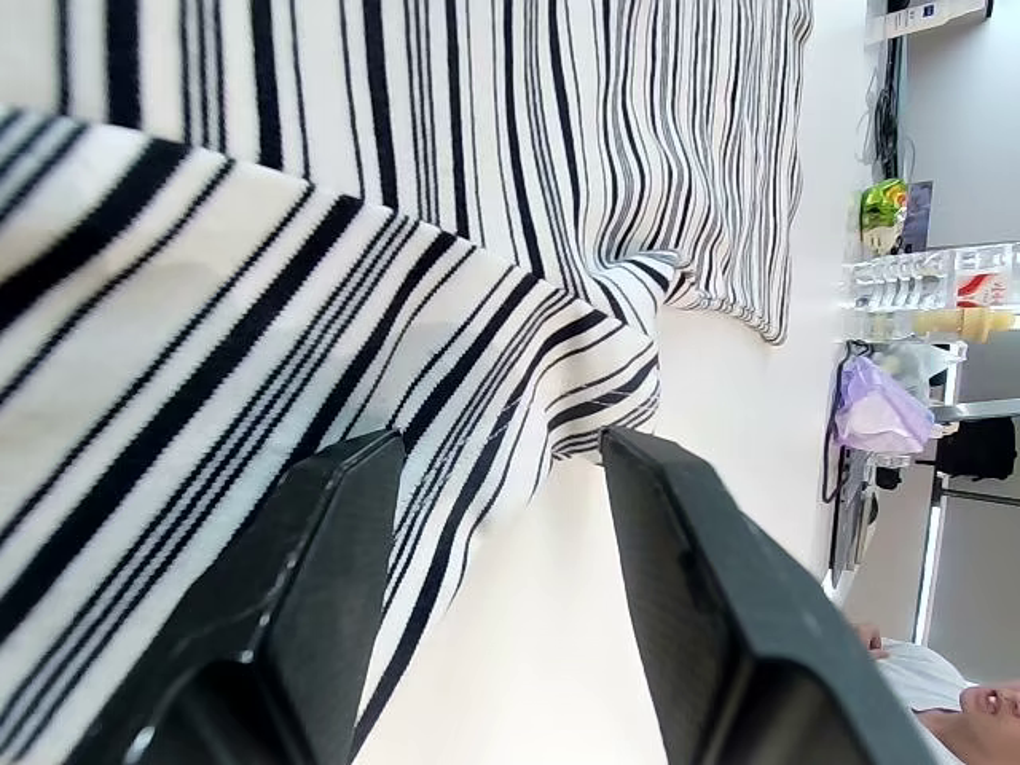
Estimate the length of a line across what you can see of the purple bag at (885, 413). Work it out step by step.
True size ≈ 9.8 cm
Edge pixels: (880, 453), (890, 376)
Apparent size = sqrt((890 - 880)^2 + (453 - 376)^2) = 78 px
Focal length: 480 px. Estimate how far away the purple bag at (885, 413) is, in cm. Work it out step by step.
Distance = focal length * true size / apparent size = 480 * 9.8 / 78 = 60.3 cm
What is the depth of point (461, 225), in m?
0.103
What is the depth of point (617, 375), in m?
0.134
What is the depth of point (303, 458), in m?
0.084
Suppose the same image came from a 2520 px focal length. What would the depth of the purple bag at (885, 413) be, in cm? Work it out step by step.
Distance = focal length * true size / apparent size = 2520 * 9.8 / 78 = 316.6 cm
